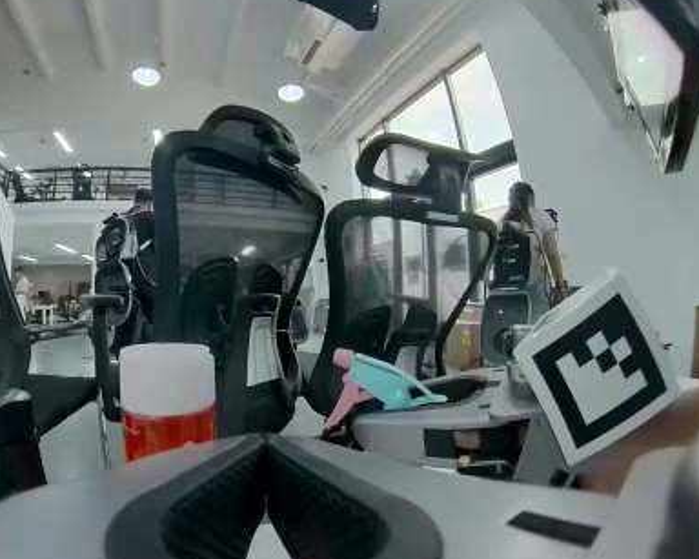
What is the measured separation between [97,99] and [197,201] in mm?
6025

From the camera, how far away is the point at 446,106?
412.3 centimetres

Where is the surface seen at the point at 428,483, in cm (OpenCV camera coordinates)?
(2.6, 5.7, 7.1)

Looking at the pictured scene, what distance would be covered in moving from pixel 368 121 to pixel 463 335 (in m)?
4.166

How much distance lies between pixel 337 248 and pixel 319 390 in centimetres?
44.1

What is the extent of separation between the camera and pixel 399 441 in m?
0.172

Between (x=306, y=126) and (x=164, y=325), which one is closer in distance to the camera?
(x=164, y=325)

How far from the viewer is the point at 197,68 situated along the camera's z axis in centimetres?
401.1

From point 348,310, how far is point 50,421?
806 millimetres

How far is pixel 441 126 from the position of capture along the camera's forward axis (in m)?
4.266

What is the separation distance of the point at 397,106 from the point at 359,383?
5664mm

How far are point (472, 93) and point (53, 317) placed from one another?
8241 millimetres

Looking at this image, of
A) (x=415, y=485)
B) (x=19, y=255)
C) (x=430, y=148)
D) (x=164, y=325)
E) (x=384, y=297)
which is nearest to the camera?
(x=415, y=485)

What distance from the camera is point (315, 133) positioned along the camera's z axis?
5595mm

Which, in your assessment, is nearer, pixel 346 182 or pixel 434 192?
pixel 434 192

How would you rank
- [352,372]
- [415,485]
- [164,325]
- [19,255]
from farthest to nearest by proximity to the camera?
1. [19,255]
2. [164,325]
3. [352,372]
4. [415,485]

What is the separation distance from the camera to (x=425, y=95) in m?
4.444

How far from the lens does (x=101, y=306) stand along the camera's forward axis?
1.614 ft

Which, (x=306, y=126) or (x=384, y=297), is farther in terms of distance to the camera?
(x=306, y=126)

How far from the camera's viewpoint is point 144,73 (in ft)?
10.508

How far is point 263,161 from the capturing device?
0.550 metres

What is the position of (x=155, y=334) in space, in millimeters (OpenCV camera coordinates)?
(-389, 113, 458)

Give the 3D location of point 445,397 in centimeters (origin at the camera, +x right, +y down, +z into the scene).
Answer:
(8.0, 9.2, 21.7)
